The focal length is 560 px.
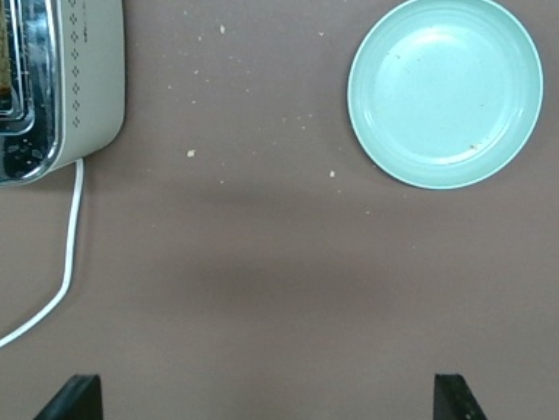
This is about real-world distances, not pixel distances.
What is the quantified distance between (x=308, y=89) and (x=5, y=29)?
0.284 metres

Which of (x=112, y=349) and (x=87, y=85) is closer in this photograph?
(x=87, y=85)

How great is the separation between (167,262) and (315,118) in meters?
0.228

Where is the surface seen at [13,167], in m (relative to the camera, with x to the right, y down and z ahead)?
(-0.198, -0.032, 0.427)

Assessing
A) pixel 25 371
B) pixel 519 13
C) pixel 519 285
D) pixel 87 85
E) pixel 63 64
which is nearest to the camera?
pixel 63 64

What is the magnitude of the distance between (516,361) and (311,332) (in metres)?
0.244

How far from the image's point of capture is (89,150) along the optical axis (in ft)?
1.691

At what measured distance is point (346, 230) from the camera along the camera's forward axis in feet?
2.035

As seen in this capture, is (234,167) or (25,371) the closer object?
(234,167)

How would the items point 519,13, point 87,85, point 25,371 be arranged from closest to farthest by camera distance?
point 87,85, point 519,13, point 25,371

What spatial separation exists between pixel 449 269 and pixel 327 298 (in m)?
0.141

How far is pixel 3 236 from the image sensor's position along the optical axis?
63.2 cm

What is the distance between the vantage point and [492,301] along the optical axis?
2.097 feet

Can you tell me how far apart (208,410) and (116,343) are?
0.134m

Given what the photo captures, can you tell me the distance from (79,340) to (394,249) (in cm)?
37.4

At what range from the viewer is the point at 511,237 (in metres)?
0.618

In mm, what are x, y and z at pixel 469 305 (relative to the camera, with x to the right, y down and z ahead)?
(218, 109, 641)

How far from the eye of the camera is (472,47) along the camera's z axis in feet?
1.827

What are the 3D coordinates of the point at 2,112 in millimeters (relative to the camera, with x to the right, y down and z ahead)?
(-204, -72, 418)

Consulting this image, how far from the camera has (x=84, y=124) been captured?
46.9cm

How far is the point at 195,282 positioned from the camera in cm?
64.2

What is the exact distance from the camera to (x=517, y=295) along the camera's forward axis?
636 mm

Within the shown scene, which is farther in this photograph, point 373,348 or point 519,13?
point 373,348
